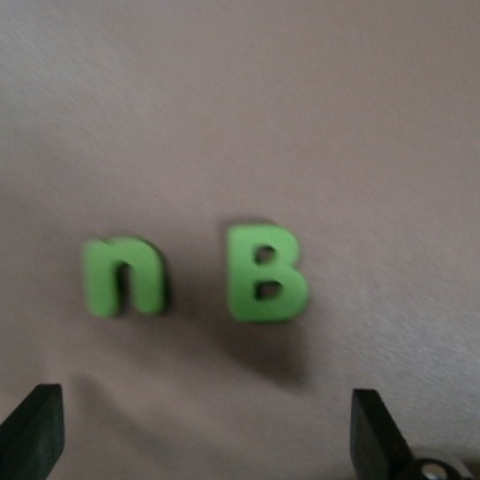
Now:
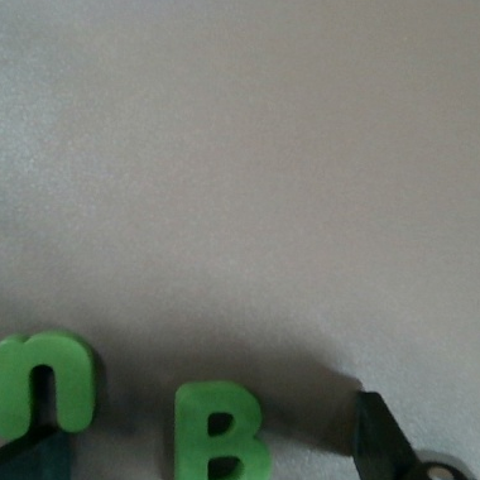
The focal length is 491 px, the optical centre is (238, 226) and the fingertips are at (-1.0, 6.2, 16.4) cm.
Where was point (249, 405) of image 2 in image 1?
[288, 241]
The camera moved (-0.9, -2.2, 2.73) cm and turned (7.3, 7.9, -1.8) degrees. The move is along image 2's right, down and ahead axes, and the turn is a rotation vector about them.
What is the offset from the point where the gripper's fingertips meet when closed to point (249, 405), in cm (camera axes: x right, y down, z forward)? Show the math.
Same point in image 1: (288, 241)
Lens distortion: small
Without the rotation = (288, 241) rotated by (-7.3, -7.9, 1.8) degrees = (219, 305)
Parallax in y = 305 − 405 = -100 px
Pixels from centre = 305 − 226 = 79 px
Depth = (focal length × move down − pixels from centre × move ahead) / parallax = (491 × (-2.2) − 79 × 2.73) / (-100) = (-1080.2 − 215.67) / (-100) = -1295.87 / (-100) = 13.0 cm
Right of the camera = (x − centre x) × depth / focal length = (249 − 238) × 13.0 / 491 = 0.3 cm
Down from the camera = (y − centre y) × depth / focal length = (405 − 226) × 13.0 / 491 = 4.7 cm
From the fingertips = (right, down, depth) − fingertips = (0.3, 4.7, 13.0) − (-1.0, 6.2, 16.4) = (1.3, -1.5, -3.4) cm
Between the fingers? maybe
